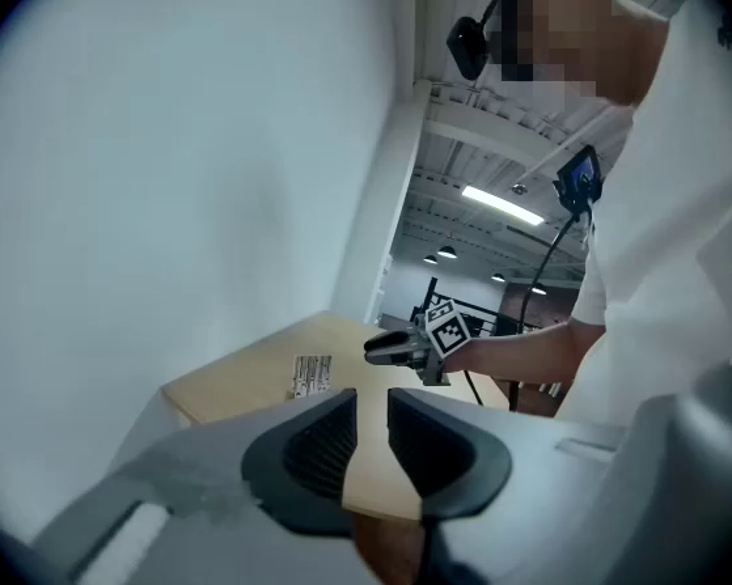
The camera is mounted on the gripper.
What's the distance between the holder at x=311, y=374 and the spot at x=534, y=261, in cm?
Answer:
approximately 492.9 centimetres
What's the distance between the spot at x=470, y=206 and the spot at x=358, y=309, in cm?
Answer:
approximately 300.0 centimetres
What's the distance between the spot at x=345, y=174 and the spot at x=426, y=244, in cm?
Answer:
approximately 318.8 centimetres
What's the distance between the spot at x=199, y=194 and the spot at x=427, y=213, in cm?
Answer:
approximately 397.0 centimetres
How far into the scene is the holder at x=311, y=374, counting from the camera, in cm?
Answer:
approximately 41.5 centimetres
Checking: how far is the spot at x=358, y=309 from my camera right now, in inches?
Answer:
approximately 54.3 inches
